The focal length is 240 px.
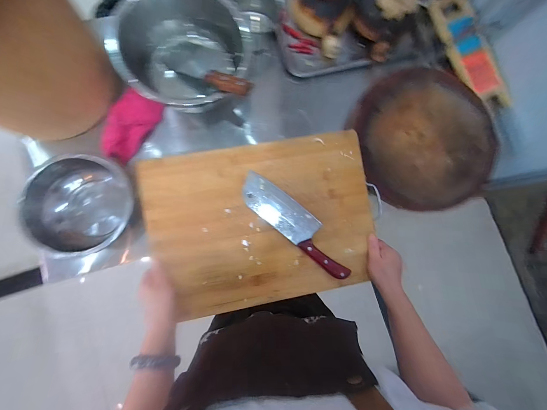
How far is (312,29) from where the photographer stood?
628mm

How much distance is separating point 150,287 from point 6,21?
0.436 meters

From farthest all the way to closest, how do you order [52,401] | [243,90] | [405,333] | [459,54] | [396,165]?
[52,401]
[459,54]
[396,165]
[243,90]
[405,333]

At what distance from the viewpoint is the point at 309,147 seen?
49.3cm

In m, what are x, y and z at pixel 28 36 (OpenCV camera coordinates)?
(-0.361, -0.248, 0.348)

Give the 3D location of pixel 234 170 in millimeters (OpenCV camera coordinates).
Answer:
(-77, -69, 468)

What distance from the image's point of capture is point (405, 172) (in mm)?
568

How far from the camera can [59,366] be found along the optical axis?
1.621 m

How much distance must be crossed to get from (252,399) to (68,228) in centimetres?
52.6

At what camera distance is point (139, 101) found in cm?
52.8

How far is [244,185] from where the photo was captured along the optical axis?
0.469 metres

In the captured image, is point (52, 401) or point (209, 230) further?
point (52, 401)

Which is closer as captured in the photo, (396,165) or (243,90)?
(243,90)

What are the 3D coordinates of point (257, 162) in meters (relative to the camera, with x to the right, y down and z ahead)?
(-0.033, -0.085, 0.475)

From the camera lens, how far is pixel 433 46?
65.4 cm

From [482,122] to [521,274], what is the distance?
5.145 ft

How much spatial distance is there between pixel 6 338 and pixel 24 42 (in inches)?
77.54

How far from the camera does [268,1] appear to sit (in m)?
0.553

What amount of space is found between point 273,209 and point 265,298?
17.8cm

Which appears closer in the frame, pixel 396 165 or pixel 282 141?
pixel 282 141

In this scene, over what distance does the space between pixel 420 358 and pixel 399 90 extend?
579 millimetres

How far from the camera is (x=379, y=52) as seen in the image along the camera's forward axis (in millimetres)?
616

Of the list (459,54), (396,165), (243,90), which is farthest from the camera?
(459,54)
